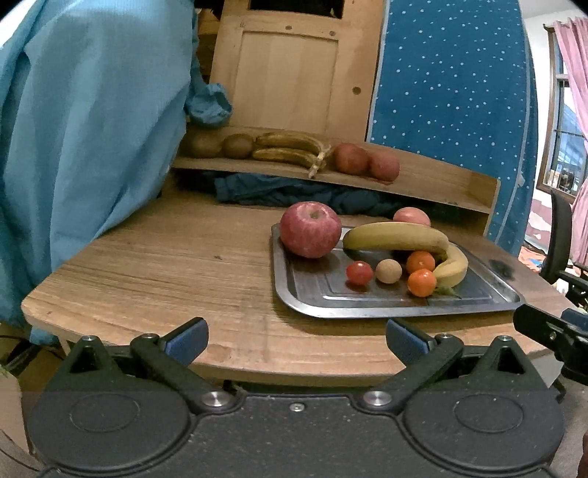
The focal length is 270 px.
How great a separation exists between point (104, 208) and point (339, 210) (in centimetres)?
37.0

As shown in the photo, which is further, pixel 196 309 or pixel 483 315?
pixel 483 315

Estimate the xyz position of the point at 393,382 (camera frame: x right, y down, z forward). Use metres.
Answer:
(0.027, 0.035, 0.067)

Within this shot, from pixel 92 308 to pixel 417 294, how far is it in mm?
288

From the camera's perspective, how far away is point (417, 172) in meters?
0.559

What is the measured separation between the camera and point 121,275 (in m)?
0.212

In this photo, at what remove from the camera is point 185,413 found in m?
0.051

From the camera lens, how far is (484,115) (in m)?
0.487

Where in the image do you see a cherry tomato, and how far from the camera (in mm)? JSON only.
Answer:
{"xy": [359, 272], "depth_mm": 257}

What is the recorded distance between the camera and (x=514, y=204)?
542 millimetres

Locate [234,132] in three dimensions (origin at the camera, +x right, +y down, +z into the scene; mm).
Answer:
(-122, -238, 495)

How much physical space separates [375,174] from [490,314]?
0.350 meters

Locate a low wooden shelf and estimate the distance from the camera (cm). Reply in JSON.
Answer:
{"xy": [441, 184], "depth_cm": 56.8}

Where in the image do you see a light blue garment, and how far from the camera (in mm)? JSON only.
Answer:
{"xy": [81, 147], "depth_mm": 223}

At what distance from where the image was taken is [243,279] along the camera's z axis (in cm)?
24.5

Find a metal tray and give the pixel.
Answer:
[316, 305]

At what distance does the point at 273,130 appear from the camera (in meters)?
0.503

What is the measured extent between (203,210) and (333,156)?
0.868 ft

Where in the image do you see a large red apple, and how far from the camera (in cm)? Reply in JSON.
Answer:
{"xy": [311, 229], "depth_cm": 27.4}

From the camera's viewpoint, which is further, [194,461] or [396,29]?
[396,29]

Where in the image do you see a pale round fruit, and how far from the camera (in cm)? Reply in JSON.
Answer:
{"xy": [388, 271], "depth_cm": 26.7}

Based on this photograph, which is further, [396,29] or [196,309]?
[396,29]

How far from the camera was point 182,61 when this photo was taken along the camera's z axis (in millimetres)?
364
